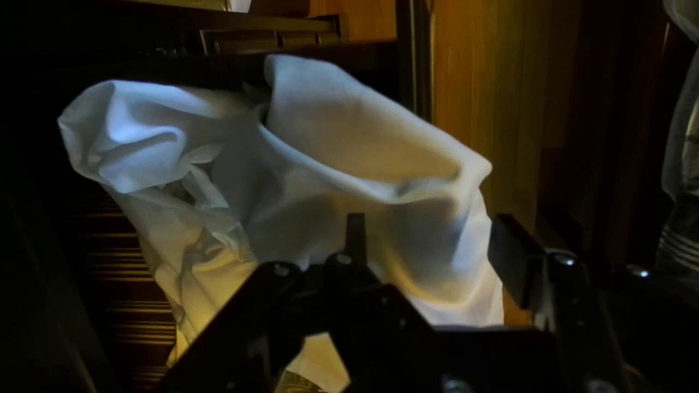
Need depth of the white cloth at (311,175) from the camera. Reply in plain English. It's roughly 17.2 cm from the lens.
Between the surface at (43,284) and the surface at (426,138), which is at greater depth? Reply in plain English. Looks like the surface at (43,284).
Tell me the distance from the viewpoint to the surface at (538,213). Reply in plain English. It's roughly 121.0 cm from the lens.
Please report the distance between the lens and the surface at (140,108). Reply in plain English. Looks like 20.6 cm.
